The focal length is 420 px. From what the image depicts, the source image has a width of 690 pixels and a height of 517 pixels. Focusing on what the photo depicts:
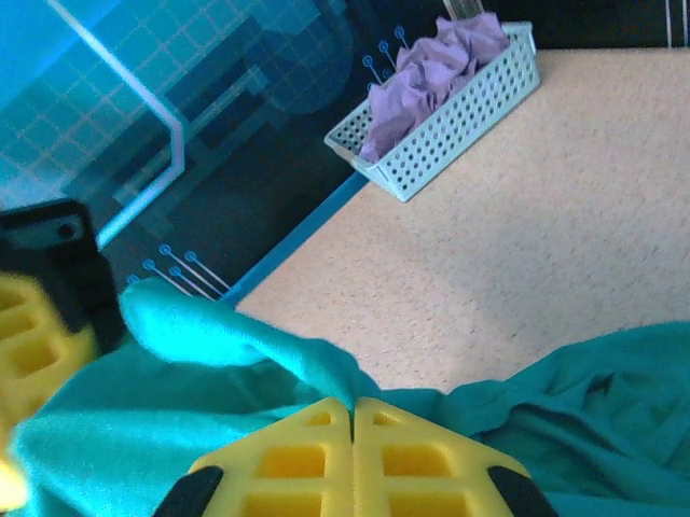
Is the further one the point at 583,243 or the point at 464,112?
the point at 464,112

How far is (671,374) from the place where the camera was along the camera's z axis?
288 mm

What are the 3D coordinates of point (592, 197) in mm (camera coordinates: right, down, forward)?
(257, -68, 438)

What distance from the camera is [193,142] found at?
648mm

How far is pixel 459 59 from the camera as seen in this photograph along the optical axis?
24.16 inches

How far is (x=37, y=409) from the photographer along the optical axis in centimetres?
10.4

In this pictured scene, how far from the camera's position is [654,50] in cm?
52.4

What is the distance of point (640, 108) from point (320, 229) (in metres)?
0.458

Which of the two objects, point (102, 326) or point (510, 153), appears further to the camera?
point (510, 153)

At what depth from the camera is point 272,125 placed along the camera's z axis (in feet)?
2.252

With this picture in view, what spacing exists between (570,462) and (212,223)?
0.611 meters

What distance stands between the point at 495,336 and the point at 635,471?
177mm

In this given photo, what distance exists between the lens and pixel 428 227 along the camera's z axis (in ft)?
1.823

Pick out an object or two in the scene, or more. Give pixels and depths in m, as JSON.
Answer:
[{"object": "shirt", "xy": [603, 399], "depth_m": 0.287}]

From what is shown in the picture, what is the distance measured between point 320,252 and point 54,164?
395 mm

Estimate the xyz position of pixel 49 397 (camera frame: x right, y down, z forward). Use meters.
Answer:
(-0.076, 0.034, 0.106)

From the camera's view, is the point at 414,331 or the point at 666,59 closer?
the point at 414,331

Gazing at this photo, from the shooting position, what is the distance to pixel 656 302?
0.340 metres
